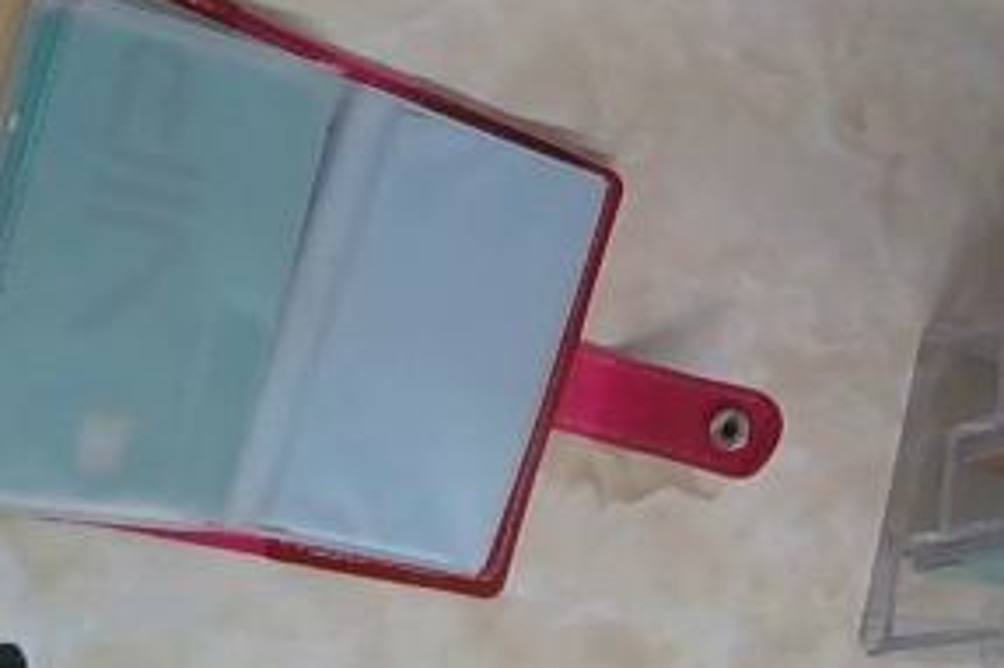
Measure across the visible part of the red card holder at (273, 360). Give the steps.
Real size ≈ 10.5 cm
Edge pixels: (200, 543), (391, 70)
Size in pixels = √((391 - 200)² + (543 - 70)²) = 510 px
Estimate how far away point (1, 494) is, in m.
0.244
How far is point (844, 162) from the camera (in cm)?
38.6
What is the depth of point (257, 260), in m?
0.271
